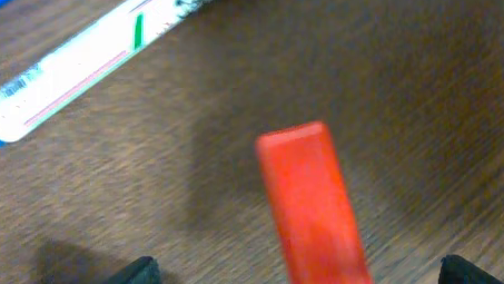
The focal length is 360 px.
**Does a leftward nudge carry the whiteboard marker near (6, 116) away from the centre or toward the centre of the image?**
Away from the centre

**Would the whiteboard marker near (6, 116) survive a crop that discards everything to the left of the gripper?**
No

